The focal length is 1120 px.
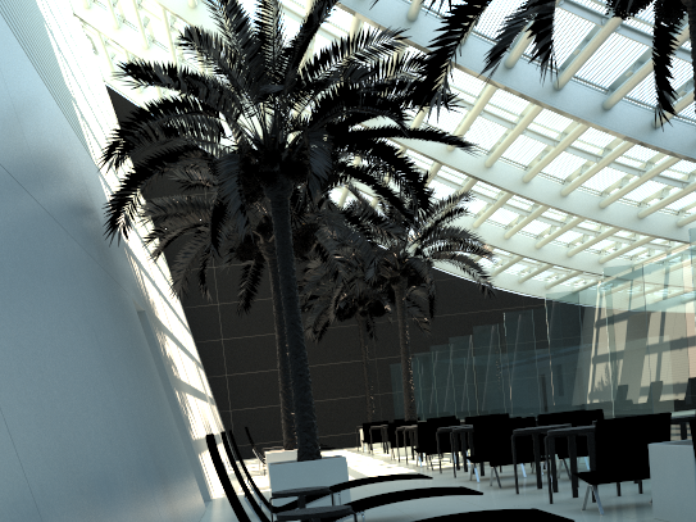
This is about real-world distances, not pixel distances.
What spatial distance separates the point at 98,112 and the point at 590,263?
1480cm

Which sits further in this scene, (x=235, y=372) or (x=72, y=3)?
(x=235, y=372)

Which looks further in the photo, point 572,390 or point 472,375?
point 472,375

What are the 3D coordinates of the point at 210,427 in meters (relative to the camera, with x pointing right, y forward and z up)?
(-3.42, 27.81, -4.06)

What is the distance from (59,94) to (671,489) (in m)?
11.0

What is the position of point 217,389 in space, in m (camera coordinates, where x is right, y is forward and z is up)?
(-4.54, 39.00, -4.34)

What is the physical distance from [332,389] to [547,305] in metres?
22.5

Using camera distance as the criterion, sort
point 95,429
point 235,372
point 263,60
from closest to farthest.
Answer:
1. point 95,429
2. point 263,60
3. point 235,372

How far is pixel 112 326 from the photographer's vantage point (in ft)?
39.7

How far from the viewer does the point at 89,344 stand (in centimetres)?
955

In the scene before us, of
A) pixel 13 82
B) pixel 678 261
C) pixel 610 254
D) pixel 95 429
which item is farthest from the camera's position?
pixel 610 254

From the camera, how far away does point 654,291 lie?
14.3m

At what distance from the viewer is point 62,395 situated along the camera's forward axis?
23.5 feet

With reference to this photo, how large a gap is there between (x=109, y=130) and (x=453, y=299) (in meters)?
14.7

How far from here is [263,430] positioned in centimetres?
3890

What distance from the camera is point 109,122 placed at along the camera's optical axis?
105ft

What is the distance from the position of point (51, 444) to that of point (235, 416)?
3309 cm

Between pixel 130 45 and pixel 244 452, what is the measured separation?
1361 centimetres

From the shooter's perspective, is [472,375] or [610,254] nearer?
[472,375]

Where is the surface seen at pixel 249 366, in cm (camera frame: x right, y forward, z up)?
(-342, 3919, -356)

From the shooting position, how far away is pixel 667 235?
91.2ft

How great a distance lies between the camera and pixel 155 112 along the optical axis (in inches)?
585

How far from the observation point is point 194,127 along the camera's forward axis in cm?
1427
